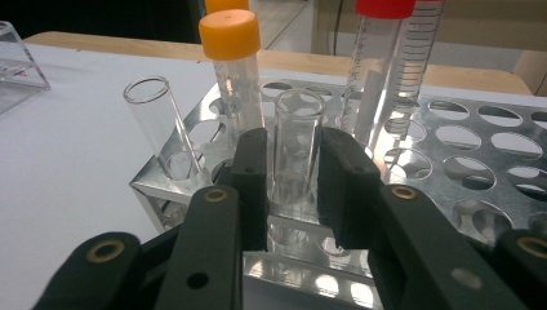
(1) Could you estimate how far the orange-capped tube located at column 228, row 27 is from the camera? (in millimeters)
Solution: Approx. 91 mm.
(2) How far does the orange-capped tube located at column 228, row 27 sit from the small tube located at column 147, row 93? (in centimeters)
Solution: Approx. 4 cm.
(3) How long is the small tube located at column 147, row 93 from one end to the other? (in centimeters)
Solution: Approx. 4 cm.
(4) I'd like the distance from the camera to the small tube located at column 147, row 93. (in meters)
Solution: Approx. 0.10 m.
